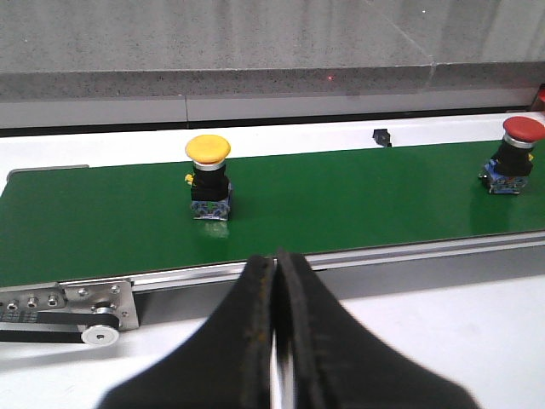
[request] Which side border of the image, left or right, has more space between it and the red button near <526, 129>?
[reply] Left
[request] Suppose the camera were aimed squarely at the yellow cap near <205, 148>. Which way, left or right, should it pan to center the red button near <526, 129>?
[reply] Right
